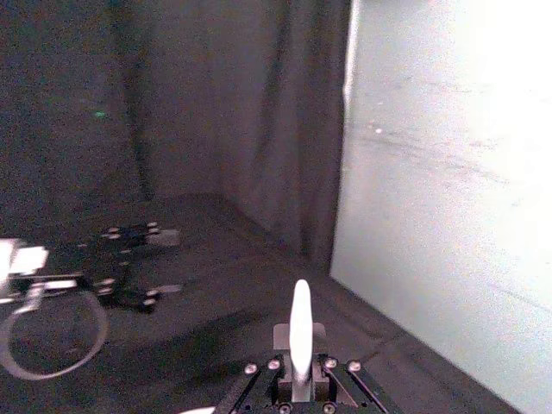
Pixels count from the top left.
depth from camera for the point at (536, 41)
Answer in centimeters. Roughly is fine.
50 centimeters
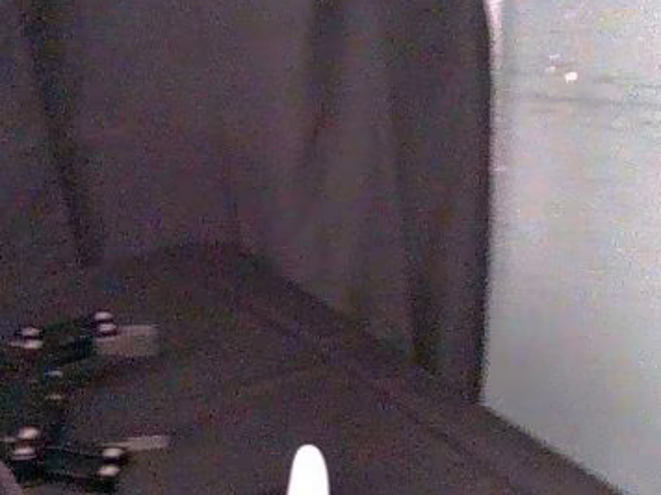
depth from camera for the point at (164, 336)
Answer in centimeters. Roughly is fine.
67 centimeters
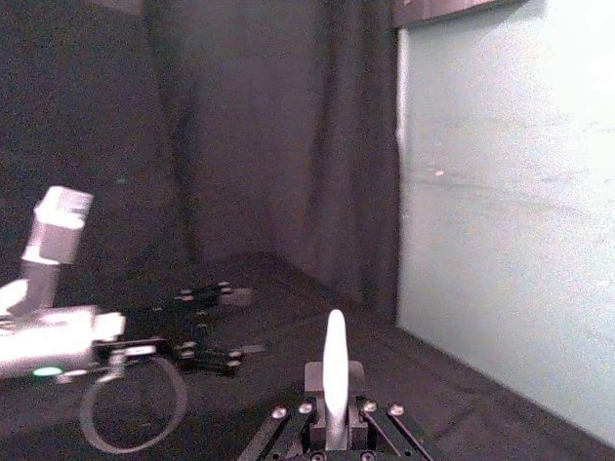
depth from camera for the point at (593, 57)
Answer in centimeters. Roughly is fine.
56 centimeters
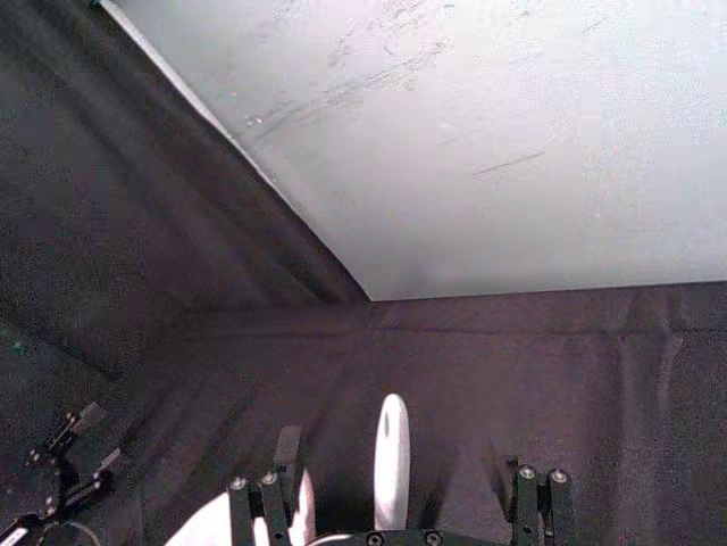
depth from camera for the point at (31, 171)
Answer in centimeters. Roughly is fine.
75 centimeters
